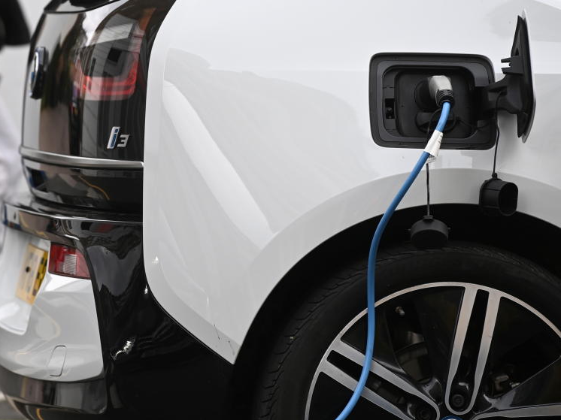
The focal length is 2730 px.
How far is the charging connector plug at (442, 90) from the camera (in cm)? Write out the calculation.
Edges: (440, 74), (440, 106)
Actual span ≈ 5.5 cm
Span in pixels = 106 - 74 = 32 px
Distance from the camera = focal length × actual span / span in pixels = 2730 × 5.5 / 32 = 469.2 cm
